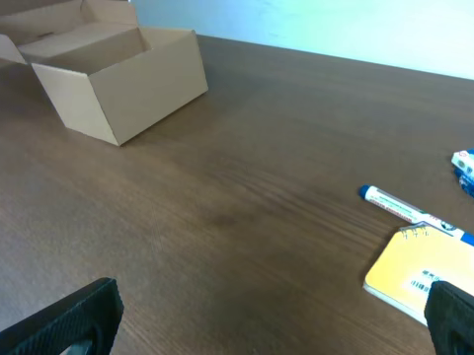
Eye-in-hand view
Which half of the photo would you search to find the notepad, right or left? Right.
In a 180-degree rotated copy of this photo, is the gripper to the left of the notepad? No.
